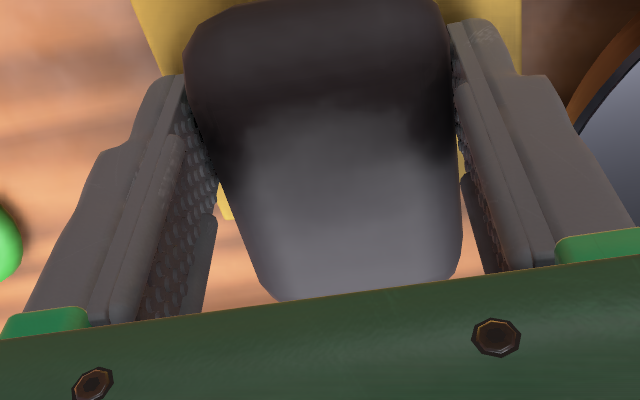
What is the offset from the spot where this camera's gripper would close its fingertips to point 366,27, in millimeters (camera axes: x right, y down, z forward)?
(8, -9, -32)

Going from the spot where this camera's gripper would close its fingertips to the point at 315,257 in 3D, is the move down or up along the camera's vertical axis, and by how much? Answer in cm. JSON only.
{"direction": "down", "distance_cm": 4.0}

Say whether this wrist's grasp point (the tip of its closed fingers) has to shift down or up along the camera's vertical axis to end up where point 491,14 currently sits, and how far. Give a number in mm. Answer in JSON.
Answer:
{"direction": "up", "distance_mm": 19}

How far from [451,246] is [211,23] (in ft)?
0.267

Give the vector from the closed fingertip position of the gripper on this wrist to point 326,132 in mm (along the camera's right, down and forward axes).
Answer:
(0, 11, -21)

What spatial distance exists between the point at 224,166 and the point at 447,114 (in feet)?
0.170

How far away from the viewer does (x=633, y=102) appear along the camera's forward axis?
15.7cm

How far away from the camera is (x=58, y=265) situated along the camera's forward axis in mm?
99

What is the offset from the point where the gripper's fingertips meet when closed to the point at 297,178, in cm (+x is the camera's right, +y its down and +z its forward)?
(-0.6, 2.0, -1.3)

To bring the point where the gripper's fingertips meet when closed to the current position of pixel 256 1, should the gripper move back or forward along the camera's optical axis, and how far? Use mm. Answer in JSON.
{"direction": "back", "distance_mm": 19}

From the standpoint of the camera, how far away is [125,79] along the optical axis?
15.9cm

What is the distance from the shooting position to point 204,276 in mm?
126

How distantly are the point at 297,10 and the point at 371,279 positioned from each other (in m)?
0.072

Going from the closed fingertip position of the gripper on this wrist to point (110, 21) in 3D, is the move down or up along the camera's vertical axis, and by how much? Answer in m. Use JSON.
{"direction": "up", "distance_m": 0.018}

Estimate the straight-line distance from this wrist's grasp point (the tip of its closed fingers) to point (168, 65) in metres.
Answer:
0.040

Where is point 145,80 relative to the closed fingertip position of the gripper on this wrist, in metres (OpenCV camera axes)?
(-0.047, -0.006, 0.008)

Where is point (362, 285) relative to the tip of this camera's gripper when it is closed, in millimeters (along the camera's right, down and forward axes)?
(10, 48, 10)

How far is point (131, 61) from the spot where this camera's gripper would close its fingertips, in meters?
0.051

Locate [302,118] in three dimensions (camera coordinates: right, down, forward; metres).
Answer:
(-0.004, -0.017, 0.128)

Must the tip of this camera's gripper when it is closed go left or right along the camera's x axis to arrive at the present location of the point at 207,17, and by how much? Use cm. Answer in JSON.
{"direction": "left", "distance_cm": 2.8}
